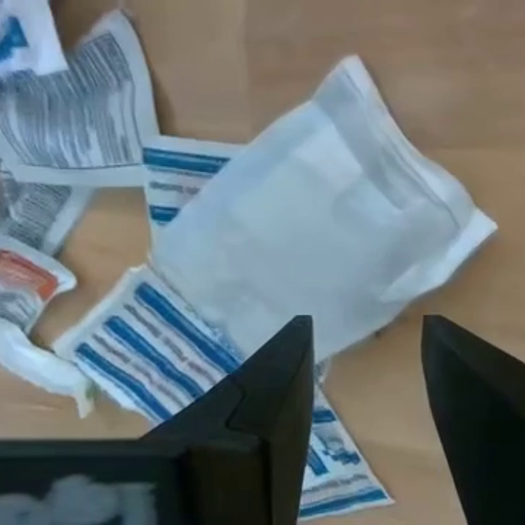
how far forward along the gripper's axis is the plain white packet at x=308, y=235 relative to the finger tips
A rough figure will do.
0.02 m ahead.

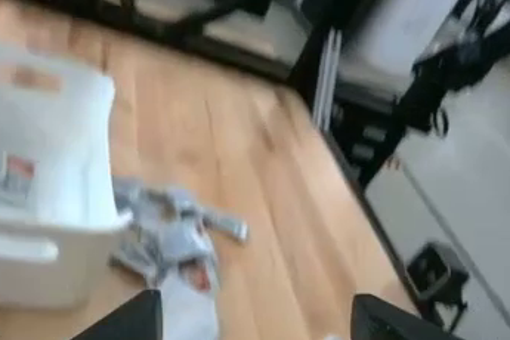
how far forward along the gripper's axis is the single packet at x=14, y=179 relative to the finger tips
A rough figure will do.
0.22 m ahead.

